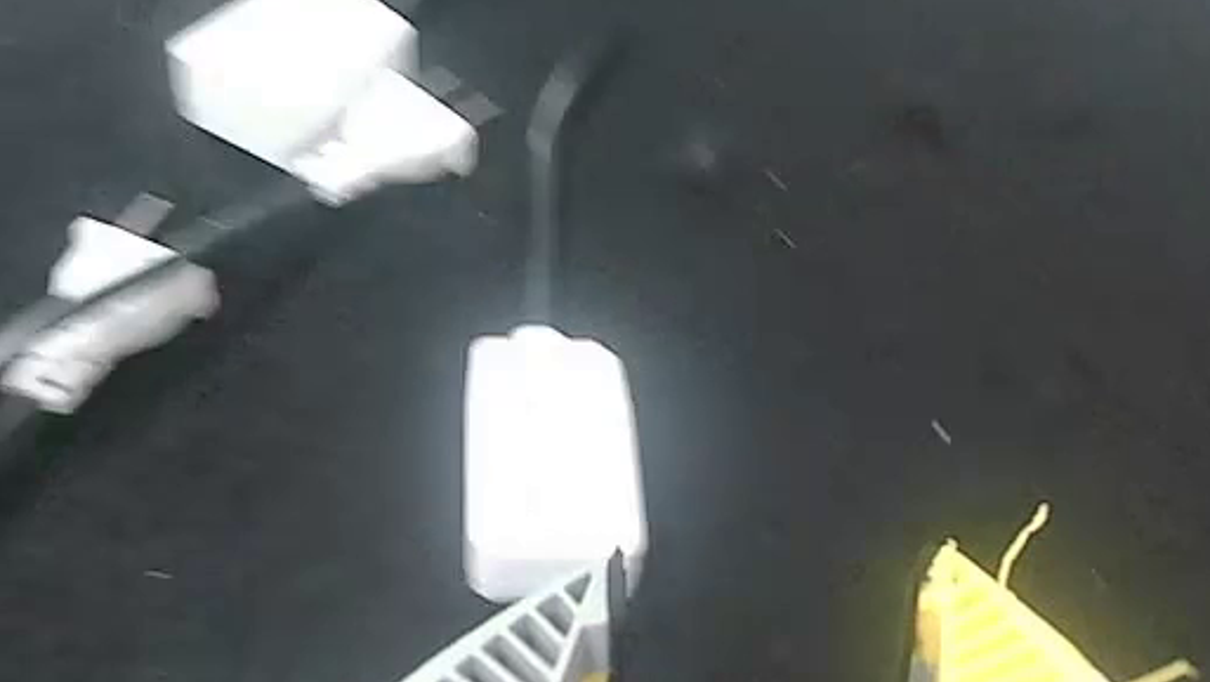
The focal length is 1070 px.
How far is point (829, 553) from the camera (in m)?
0.222
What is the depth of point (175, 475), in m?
0.196
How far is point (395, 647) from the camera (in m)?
0.188
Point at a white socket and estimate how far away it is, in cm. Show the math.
Pixel: (546, 458)
Endpoints: (462, 466), (639, 457)
Apparent size = √((639 − 462)² + (466 − 457)²) = 177 px
Real size ≈ 3.3 cm
Depth = focal length × real size ÷ apparent size = 1070 × 3.3 ÷ 177 = 19.9 cm
